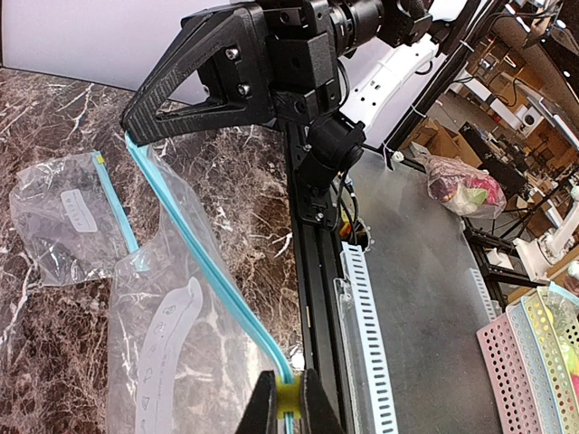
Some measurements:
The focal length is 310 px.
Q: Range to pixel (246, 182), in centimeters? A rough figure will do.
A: 49 cm
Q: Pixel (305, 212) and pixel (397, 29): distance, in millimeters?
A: 324 mm
